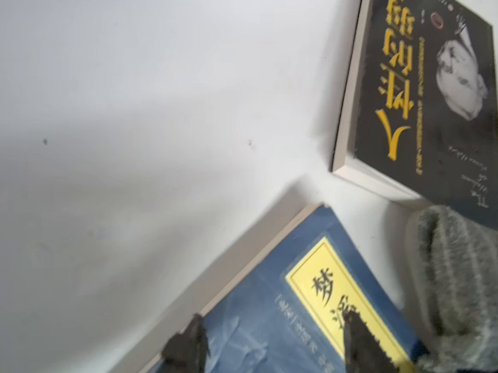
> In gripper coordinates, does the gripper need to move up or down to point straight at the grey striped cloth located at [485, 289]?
down
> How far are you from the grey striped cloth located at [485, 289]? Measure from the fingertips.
approximately 5.3 inches
